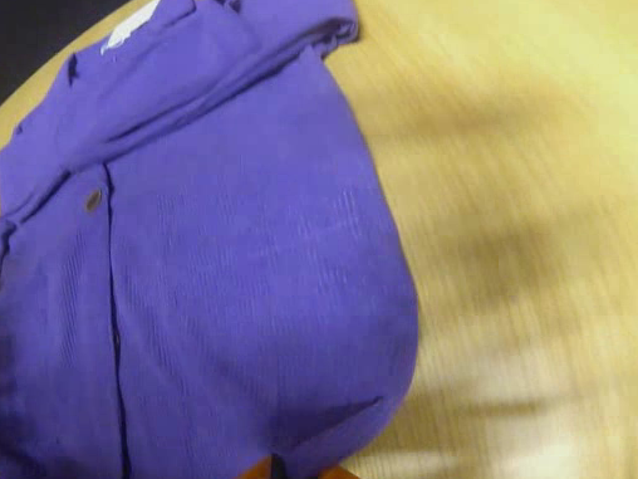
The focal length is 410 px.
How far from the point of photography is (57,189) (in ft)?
1.037

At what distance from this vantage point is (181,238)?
242 millimetres

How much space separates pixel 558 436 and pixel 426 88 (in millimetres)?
227

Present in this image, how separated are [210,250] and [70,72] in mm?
404

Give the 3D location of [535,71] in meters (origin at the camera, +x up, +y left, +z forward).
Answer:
(0.126, -0.139, 0.210)

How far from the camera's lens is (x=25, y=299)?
28.2 cm

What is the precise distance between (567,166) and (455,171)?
0.064 metres

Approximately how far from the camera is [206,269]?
0.748ft

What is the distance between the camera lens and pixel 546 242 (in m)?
0.177

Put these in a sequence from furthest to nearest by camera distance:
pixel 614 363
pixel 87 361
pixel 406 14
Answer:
pixel 406 14 → pixel 87 361 → pixel 614 363

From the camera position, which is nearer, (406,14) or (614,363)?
(614,363)

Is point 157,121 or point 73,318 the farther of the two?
point 157,121

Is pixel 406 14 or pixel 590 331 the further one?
pixel 406 14

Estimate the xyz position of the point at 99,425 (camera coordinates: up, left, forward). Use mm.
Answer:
(-136, 144, 211)

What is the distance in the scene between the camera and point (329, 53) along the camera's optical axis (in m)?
0.266

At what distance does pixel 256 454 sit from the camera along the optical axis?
0.576ft

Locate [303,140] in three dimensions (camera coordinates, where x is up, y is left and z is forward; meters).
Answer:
(0.069, 0.008, 0.239)

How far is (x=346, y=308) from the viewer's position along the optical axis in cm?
19.4

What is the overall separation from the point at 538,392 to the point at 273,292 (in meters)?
0.145

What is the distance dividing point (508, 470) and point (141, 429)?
21.0 centimetres

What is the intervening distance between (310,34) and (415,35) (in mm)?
74

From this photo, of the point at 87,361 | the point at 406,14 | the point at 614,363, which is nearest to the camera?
the point at 614,363

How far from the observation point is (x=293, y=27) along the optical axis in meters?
0.275
